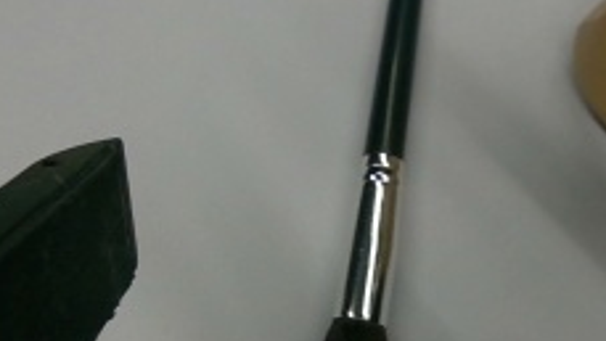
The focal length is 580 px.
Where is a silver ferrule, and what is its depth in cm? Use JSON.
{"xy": [371, 249], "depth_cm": 15.0}
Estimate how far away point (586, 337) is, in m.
0.15
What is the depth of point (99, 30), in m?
0.20
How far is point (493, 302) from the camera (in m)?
0.15
